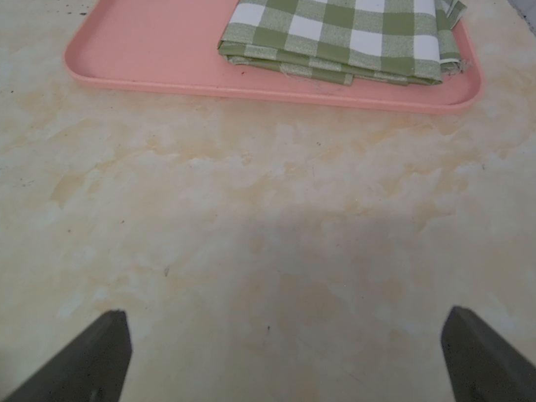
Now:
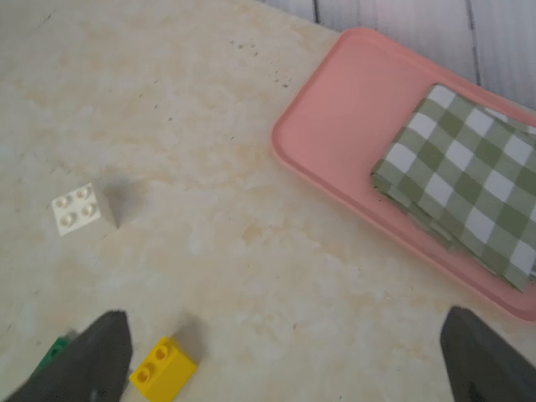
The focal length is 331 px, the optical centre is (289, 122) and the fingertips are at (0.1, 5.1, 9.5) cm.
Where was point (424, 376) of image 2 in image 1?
[375, 233]
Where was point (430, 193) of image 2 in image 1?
[296, 33]
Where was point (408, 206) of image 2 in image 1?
[276, 56]
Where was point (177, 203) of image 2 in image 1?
out of view
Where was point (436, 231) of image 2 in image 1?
[320, 68]
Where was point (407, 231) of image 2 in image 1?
[288, 86]
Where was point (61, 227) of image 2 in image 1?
out of view
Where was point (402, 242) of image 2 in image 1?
[284, 97]
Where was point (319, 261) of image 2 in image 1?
[182, 173]
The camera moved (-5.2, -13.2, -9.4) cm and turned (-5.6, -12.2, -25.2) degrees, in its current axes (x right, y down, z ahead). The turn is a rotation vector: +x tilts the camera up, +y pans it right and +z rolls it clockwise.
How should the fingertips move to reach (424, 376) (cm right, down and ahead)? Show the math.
In image 1: (375, 233)
Lens distortion: small, but non-square pixels can throw off triangulation
Depth ≈ 27.1 cm
Right of the camera ≈ 11.1 cm
Down from the camera ≈ 19.4 cm
From the fingertips = (right, down, depth) - fingertips = (11.1, 19.4, 27.1) - (0.1, 5.1, 9.5) = (11.0, 14.3, 17.6) cm
Would closing now pinch that exact spot? no
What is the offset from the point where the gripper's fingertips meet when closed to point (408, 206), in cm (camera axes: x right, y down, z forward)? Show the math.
In image 1: (276, 56)
Lens distortion: small
Corrected for the turn = (276, 56) rotated by (5.6, 12.2, 25.2) degrees = (384, 37)
Shift in y = 37 - 206 = -169 px
Pixels from centre = 37 - 122 = -85 px
Depth = (focal length * move down - pixels from centre * move ahead) / shift = (331 * (-13.2) - (-85) * (-9.4)) / (-169) = (-4369.2 - 799) / (-169) = -5168.2 / (-169) = 30.6 cm
Right of the camera ≈ 11.0 cm
Down from the camera ≈ 7.2 cm
From the fingertips = (right, down, depth) - fingertips = (11.0, 7.2, 30.6) - (0.1, 5.1, 9.5) = (10.9, 2.1, 21.1) cm
Would closing now pinch that exact spot? no
